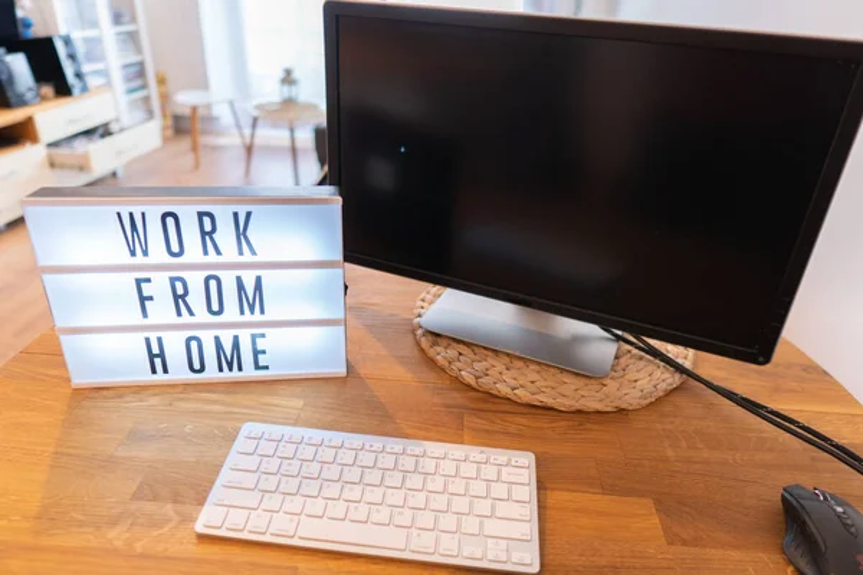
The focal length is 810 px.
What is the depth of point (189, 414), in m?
0.87
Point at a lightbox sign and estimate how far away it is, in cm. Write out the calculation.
Position in the image: (192, 282)
Edge pixels: (39, 268), (341, 293)
Apparent size = sqrt((341 - 39)^2 + (293 - 268)^2) = 303 px
Real size: about 32.5 cm
Distance from the camera = focal length * real size / apparent size = 810 * 32.5 / 303 = 86.9 cm
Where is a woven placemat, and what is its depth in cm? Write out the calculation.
Position in the image: (548, 378)
Edge pixels: (422, 347), (675, 387)
Apparent size = sqrt((675 - 422)^2 + (387 - 347)^2) = 256 px
Real size: about 29.3 cm
Distance from the camera = focal length * real size / apparent size = 810 * 29.3 / 256 = 92.7 cm
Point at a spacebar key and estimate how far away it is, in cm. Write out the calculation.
Position in the image: (353, 534)
Edge pixels: (299, 528), (406, 541)
Apparent size = sqrt((406 - 299)^2 + (541 - 528)^2) = 108 px
Real size: about 9.8 cm
Distance from the camera = focal length * real size / apparent size = 810 * 9.8 / 108 = 73.5 cm
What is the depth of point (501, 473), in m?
0.80
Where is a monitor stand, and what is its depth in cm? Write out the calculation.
Position in the image: (522, 332)
Edge pixels: (429, 308), (613, 355)
Apparent size = sqrt((613 - 429)^2 + (355 - 308)^2) = 190 px
Real size: about 23.1 cm
Distance from the camera = focal length * real size / apparent size = 810 * 23.1 / 190 = 98.5 cm
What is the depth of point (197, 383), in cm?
91.8
